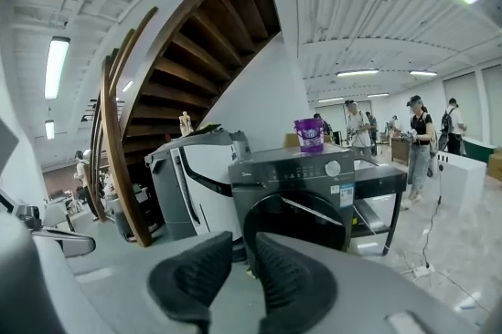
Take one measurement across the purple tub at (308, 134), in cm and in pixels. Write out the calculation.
True size ≈ 14.2 cm
Edges: (297, 135), (323, 135)
Apparent size = 323 - 297 = 26 px
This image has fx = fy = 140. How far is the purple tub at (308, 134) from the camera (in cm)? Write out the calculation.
Distance = focal length × true size / apparent size = 140 × 14.2 / 26 = 76.5 cm
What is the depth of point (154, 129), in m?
1.604
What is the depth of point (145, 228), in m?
1.370
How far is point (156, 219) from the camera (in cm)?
179.2
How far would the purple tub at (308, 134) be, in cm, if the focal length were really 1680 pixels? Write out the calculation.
Distance = focal length × true size / apparent size = 1680 × 14.2 / 26 = 917.5 cm
